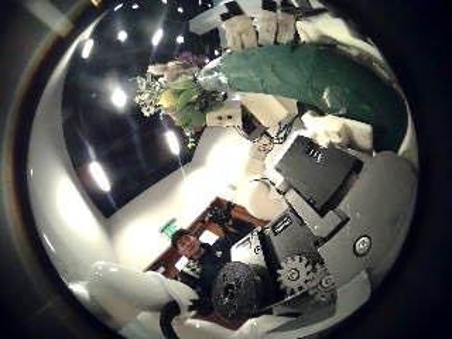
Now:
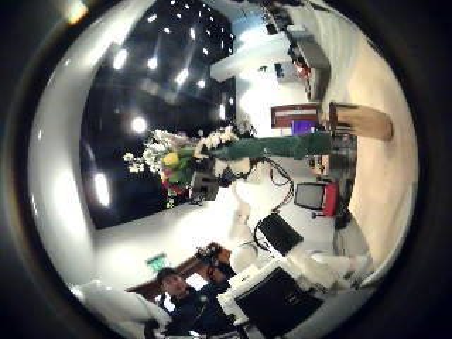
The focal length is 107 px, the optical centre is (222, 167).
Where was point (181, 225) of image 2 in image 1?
[186, 186]
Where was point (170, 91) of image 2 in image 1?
[145, 53]
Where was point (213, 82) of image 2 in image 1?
[193, 37]
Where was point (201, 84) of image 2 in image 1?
[179, 40]
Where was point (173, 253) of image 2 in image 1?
[182, 216]
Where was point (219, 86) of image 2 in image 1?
[200, 39]
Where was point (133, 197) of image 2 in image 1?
[133, 172]
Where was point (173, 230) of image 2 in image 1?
[179, 193]
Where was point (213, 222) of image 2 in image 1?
[216, 177]
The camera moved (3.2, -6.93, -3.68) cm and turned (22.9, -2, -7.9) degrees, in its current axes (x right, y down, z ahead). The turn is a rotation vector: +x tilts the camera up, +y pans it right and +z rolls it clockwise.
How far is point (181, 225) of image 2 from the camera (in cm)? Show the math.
Match in image 1: (186, 186)
Lens distortion: too large to triangulate
Estimated depth: about 211.9 cm
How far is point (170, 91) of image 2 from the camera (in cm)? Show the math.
Match in image 1: (145, 53)
Lens distortion: too large to triangulate
Estimated depth: about 238.2 cm
